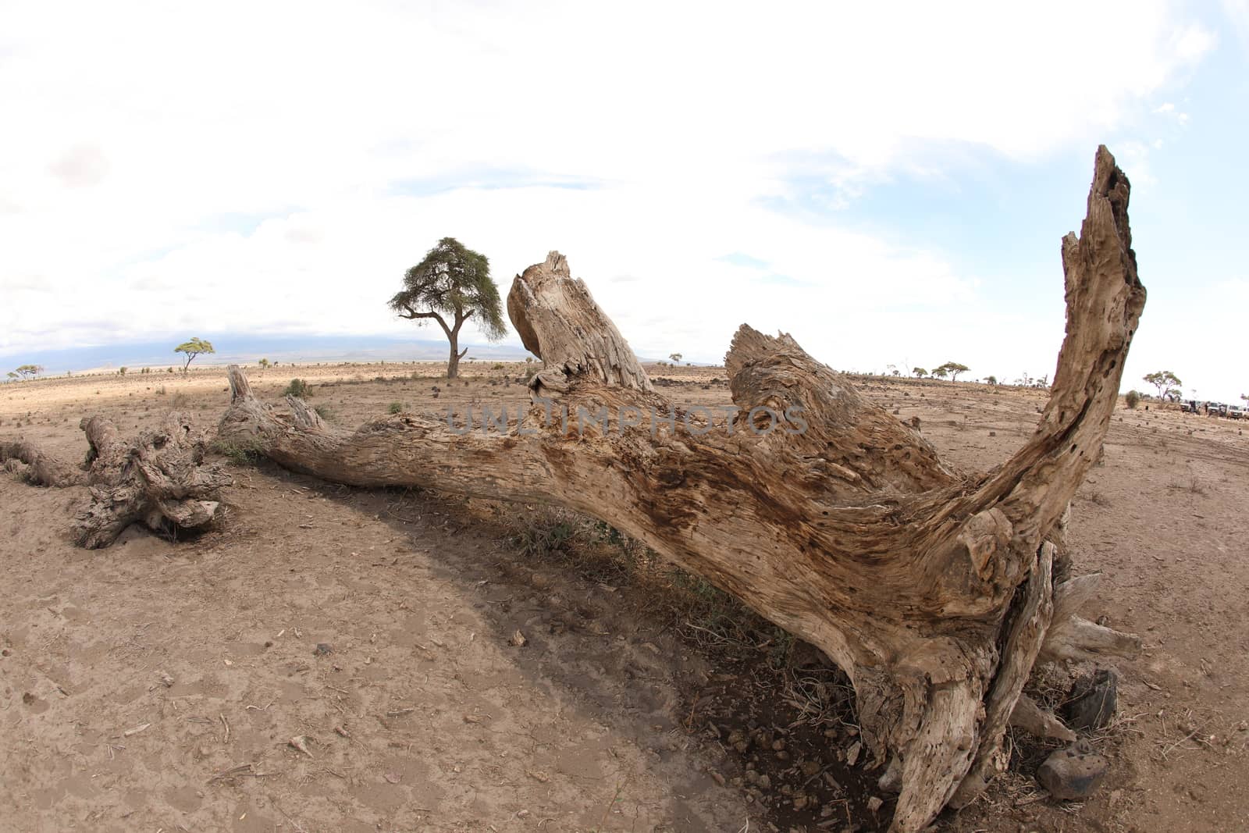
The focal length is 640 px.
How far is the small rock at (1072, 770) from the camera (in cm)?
305.1
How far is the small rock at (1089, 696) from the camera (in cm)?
344.9
